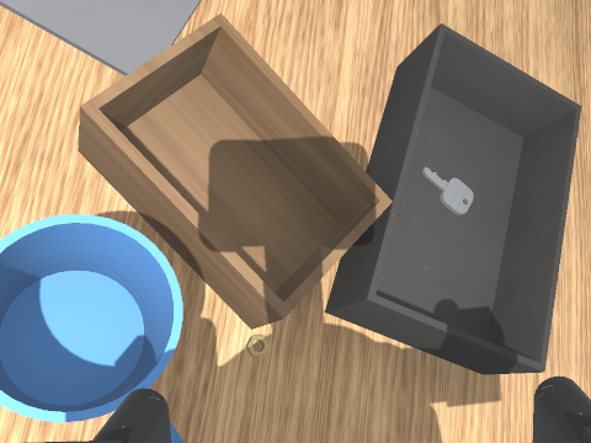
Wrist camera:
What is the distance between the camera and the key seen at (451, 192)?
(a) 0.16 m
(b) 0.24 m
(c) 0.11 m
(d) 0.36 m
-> (d) 0.36 m
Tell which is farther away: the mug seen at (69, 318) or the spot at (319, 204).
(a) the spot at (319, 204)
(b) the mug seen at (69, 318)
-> (a) the spot at (319, 204)
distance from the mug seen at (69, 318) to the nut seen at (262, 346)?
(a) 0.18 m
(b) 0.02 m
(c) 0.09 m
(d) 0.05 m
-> (c) 0.09 m
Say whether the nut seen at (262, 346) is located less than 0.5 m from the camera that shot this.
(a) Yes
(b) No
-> (a) Yes
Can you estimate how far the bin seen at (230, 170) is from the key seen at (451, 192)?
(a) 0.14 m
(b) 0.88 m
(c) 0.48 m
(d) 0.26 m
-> (a) 0.14 m
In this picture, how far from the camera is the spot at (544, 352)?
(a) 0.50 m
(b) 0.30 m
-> (b) 0.30 m
